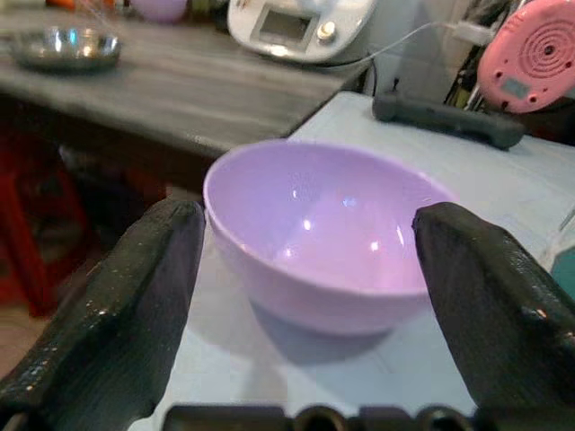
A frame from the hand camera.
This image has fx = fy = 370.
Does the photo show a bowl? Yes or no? Yes.
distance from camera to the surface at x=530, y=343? 58 mm.
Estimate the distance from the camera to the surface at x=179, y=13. 912 mm.
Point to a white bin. Not in this picture.
